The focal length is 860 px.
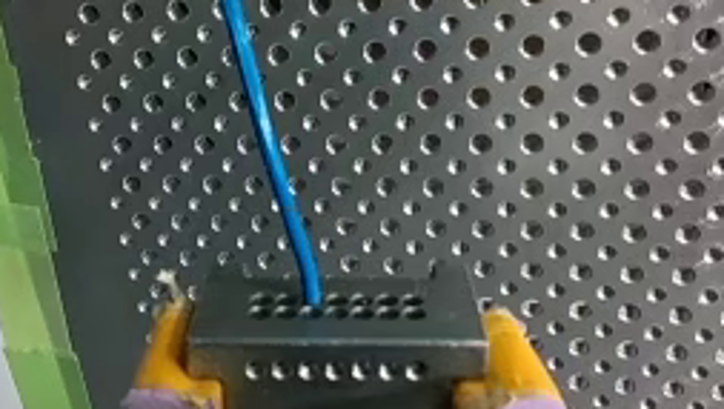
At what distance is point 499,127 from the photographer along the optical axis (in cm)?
34.4

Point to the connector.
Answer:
[333,327]

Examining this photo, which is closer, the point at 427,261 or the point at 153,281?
the point at 427,261

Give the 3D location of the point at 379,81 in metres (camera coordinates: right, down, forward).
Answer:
(0.007, -0.049, 0.344)

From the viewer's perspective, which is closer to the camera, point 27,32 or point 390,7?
point 390,7

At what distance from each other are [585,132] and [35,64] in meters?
0.233

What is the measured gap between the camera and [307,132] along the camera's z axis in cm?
36.1

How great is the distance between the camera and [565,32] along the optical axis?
0.320m

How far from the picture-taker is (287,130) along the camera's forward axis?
0.363m

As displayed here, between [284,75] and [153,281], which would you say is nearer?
[284,75]

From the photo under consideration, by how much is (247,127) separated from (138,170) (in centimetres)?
5.9

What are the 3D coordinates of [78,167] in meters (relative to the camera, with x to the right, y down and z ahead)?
(-0.131, -0.017, 0.393)

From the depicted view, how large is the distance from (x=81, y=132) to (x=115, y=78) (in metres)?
0.035

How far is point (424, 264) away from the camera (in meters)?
0.383

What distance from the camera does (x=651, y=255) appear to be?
1.173 feet

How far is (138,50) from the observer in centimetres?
35.7

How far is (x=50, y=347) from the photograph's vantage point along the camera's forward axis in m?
0.454

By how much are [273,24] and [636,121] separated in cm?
14.5
